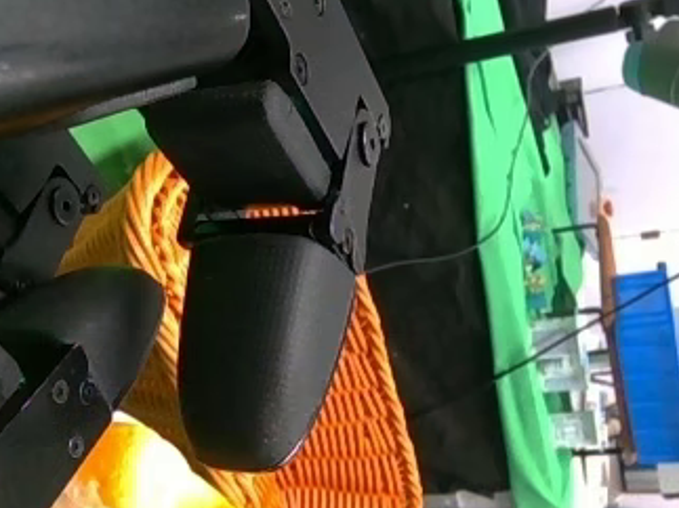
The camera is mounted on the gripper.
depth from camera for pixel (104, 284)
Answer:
11.9 cm.
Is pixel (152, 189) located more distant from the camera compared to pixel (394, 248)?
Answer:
No.
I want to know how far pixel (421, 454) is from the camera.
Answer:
112.9 cm.
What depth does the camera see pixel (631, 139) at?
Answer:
209.0 cm.
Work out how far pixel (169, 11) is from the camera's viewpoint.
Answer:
8.3 cm.
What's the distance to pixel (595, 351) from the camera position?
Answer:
112.2 cm.
